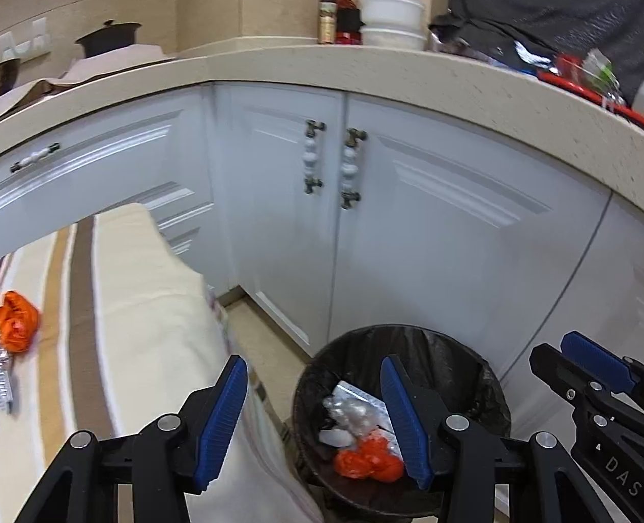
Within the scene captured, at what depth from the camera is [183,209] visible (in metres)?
0.727

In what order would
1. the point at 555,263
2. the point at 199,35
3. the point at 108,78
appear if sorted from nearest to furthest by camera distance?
the point at 555,263, the point at 108,78, the point at 199,35

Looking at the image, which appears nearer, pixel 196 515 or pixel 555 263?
pixel 196 515

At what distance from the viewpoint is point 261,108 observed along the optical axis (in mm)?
524

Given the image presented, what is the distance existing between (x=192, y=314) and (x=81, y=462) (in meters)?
0.172

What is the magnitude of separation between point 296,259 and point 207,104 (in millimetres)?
418

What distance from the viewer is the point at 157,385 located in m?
0.160

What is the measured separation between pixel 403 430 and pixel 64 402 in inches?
8.04

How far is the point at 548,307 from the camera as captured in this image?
11.28 inches

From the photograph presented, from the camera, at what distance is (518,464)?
0.058 metres

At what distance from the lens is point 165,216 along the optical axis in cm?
69.6

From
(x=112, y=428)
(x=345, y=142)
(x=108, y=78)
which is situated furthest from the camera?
(x=108, y=78)

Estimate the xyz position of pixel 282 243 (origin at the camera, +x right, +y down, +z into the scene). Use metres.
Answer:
(-0.084, -0.039, 0.665)

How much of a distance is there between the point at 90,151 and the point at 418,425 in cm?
69.9

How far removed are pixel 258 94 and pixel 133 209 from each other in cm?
31.9

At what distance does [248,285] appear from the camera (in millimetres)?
929

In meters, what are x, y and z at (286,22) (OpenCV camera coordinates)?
(-0.094, -0.672, 0.686)

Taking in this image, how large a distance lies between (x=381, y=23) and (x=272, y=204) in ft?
1.867

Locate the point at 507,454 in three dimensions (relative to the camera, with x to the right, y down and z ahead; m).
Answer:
(0.052, 0.051, 0.063)

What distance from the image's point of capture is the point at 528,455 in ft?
0.195

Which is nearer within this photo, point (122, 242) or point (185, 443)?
point (185, 443)

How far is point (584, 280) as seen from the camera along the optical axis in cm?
24.2
